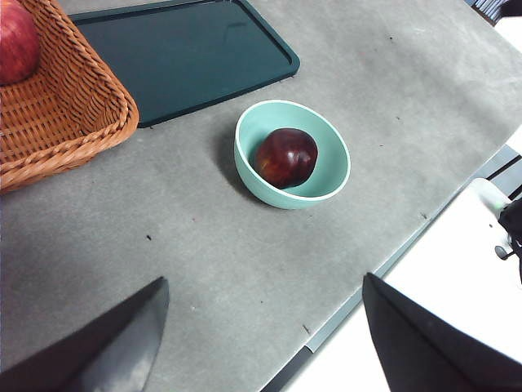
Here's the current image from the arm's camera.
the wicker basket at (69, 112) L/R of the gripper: Left.
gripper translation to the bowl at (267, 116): Left 0.1 centimeters; up 1.3 centimeters; forward 29.3 centimeters.
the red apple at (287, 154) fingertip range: 23.7 centimeters.
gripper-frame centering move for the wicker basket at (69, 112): Left 18.2 centimeters; up 2.4 centimeters.
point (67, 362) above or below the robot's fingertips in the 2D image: Below.
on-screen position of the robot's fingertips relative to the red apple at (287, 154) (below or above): Below.
